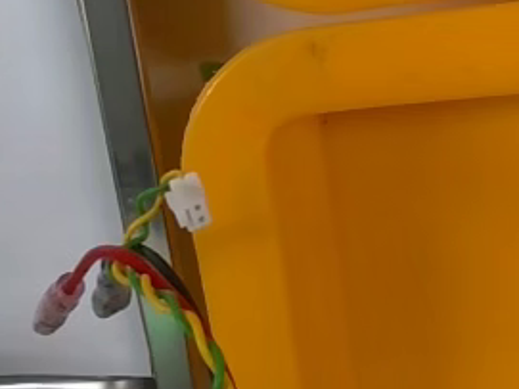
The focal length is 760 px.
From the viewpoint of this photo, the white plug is 0.139 m away.
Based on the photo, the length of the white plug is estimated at 0.011 m.
